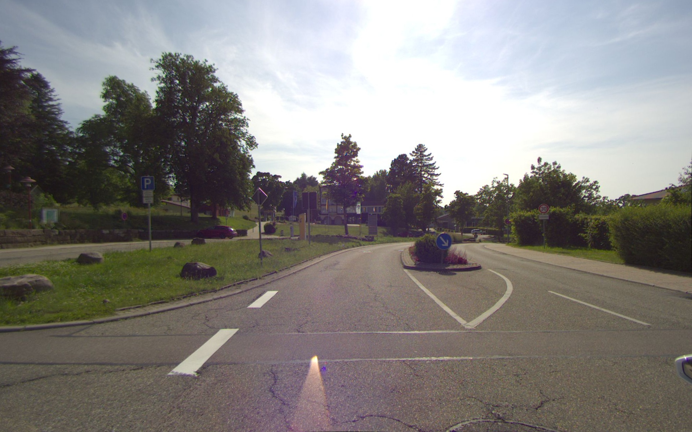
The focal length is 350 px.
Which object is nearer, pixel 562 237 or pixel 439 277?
pixel 439 277

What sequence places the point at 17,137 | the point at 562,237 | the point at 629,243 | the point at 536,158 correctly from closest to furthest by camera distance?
the point at 629,243 → the point at 562,237 → the point at 536,158 → the point at 17,137

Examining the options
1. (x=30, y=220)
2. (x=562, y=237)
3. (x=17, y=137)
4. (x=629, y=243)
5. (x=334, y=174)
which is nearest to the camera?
(x=629, y=243)

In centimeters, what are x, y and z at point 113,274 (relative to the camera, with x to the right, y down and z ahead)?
(-497, 113, 750)

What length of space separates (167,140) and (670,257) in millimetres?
41201

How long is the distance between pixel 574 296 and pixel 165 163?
47667 mm

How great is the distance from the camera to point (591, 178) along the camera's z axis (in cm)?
3492

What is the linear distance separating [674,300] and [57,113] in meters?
96.1

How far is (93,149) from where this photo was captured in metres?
57.3

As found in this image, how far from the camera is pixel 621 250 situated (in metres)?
14.1

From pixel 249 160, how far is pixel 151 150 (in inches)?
462

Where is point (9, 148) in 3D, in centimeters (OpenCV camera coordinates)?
(-4184, -832, 4372)

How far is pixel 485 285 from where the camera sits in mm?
8604

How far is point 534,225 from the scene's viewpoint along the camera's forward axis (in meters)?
31.2

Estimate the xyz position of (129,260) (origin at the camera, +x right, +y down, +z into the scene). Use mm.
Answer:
(-5887, 1088, 9538)

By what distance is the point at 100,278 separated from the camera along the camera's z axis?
280 inches

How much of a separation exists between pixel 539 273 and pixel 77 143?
230ft

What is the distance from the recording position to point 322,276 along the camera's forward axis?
9701mm

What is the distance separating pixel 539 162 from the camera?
3698 centimetres

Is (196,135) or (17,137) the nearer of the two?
(196,135)

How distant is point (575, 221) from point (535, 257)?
1308 cm

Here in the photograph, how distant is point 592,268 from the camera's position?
12522mm

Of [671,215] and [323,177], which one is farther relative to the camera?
[323,177]
